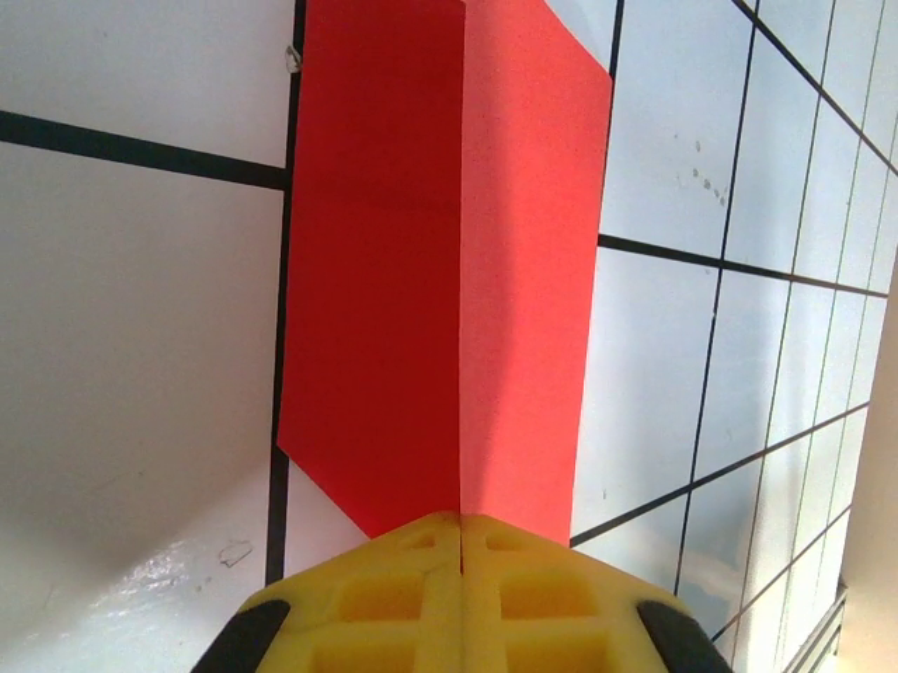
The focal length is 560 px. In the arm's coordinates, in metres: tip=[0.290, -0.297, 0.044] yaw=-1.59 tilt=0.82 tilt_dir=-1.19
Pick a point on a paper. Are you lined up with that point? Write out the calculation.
Paper: pixel (437, 268)
Where the gripper would land, going straight down: (339, 480)
Offset right in the picture ≈ 0.000 m
Offset up in the picture ≈ 0.045 m
Picture right, in the arm's axes = (cos(yaw), sin(yaw)) = (cos(-1.59), sin(-1.59)) = (-0.019, -1.000)
Picture up, in the arm's axes = (-sin(yaw), cos(yaw)) = (1.000, -0.019)
Move = offset right × picture right + offset up × picture up = 0.000 × (-0.019, -1.000) + 0.045 × (1.000, -0.019) = (0.045, -0.001) m
New position = tip + move = (0.290, -0.297) + (0.045, -0.001) = (0.335, -0.298) m
Length of the move = √(0.045² + (-0.001)²) = 0.045 m
Lined up (within 0.02 m)? 0.045 ≥ 0.02, so no
